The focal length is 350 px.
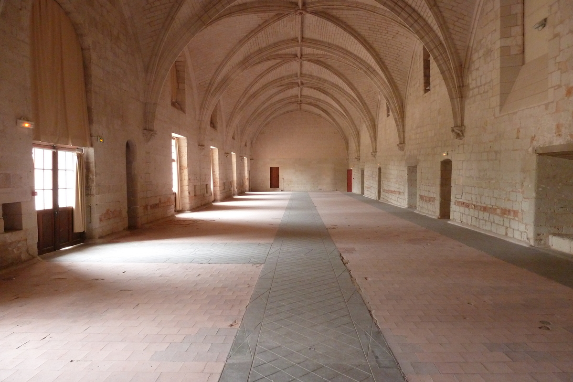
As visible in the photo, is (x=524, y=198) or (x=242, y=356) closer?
(x=242, y=356)

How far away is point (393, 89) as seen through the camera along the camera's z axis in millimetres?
14305

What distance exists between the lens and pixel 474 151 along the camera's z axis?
871 cm

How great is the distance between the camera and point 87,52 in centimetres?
712

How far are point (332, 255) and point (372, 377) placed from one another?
3.62 m

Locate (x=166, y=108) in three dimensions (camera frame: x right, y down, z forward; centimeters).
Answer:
(-389, -269, 1130)

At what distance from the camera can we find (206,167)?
16.0 metres

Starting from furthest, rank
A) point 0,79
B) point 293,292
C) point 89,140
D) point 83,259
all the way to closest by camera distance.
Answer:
point 89,140 > point 83,259 > point 0,79 > point 293,292

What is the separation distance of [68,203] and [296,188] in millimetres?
23099

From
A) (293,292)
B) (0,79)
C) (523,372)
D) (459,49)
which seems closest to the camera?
(523,372)

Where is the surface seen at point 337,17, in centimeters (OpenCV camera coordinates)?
(187, -632, 1266)

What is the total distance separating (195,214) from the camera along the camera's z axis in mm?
12461

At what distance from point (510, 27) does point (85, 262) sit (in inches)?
369

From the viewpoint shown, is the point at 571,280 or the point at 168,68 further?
the point at 168,68

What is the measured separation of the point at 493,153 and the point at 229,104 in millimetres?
15035

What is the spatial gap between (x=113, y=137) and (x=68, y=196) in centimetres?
182

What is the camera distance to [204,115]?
1500cm

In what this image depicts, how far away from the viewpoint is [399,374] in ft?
7.95

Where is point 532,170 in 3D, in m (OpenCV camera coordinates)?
(4.61, -0.39, 6.53)

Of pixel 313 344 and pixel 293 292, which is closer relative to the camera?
pixel 313 344

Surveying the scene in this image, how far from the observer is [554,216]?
641 cm

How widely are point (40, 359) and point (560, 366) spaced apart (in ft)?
12.7

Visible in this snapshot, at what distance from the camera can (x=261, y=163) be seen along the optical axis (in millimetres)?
29531
